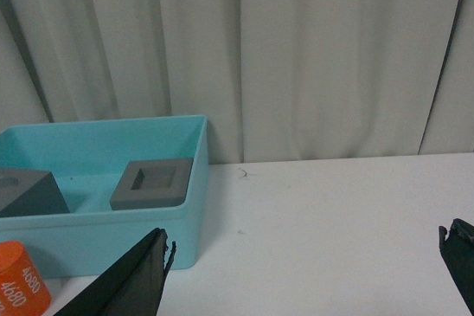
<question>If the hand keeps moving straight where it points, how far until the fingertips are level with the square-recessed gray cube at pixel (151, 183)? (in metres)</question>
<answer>around 0.291 metres</answer>
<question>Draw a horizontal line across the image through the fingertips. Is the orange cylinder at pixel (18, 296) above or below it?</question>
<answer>below</answer>
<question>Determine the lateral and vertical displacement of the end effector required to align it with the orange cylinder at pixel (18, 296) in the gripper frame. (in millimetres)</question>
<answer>254 millimetres to the left, 224 millimetres down</answer>
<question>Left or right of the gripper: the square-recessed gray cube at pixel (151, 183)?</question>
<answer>left</answer>
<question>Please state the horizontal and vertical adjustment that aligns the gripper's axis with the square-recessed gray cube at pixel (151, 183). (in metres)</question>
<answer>0.156 metres to the left, 0.188 metres down</answer>
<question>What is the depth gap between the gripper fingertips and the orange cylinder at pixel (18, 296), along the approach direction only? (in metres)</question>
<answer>around 0.147 metres</answer>
